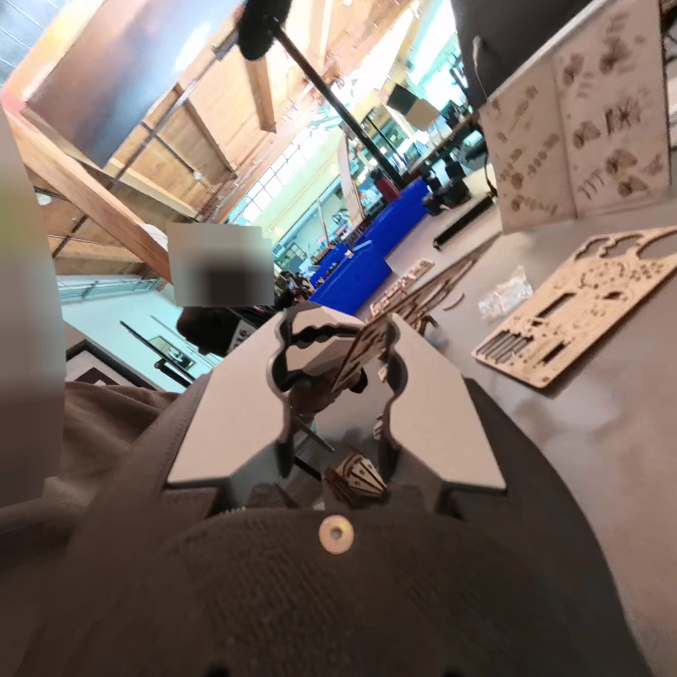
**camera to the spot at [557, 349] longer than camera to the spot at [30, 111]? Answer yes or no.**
no

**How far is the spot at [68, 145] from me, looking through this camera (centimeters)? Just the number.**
247

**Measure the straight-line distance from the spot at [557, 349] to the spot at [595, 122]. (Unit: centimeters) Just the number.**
23

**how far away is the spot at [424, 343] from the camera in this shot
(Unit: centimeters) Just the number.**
11

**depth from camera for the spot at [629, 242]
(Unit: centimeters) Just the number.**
25

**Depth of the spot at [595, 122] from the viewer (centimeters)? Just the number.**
27

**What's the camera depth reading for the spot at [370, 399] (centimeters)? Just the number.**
39

